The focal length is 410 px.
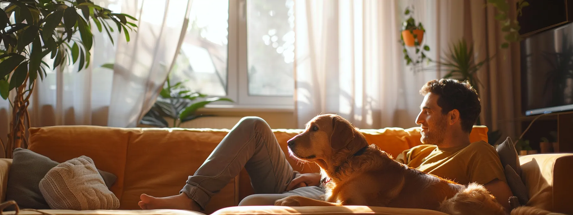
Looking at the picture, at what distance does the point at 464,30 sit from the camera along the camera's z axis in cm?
364

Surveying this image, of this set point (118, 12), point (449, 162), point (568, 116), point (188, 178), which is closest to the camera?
point (449, 162)

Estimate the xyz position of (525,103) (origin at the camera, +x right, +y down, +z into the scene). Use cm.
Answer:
(177, -3, 306)

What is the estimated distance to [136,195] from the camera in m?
2.07

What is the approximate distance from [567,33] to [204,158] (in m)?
2.36

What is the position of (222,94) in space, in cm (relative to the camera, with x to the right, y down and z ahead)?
(-55, -12, 359)

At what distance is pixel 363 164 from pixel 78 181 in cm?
121

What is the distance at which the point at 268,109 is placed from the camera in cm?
343

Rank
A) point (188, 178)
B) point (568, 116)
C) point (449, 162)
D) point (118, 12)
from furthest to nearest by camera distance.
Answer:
point (118, 12)
point (568, 116)
point (188, 178)
point (449, 162)

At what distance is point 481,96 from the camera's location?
355 centimetres

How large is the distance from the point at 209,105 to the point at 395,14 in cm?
176

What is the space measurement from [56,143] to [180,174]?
0.64 m

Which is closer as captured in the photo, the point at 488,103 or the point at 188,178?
the point at 188,178

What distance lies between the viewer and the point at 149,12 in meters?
3.15

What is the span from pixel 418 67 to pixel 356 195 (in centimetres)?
241

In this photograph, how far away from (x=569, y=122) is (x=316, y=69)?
176 centimetres

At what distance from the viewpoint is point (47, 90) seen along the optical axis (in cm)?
297

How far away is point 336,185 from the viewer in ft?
5.07

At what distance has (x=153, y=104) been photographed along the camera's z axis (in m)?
3.21

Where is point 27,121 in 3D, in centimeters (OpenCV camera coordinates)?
(-167, 9, 267)

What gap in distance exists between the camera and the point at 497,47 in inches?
143

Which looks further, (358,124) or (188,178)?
(358,124)

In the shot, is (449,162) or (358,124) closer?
(449,162)
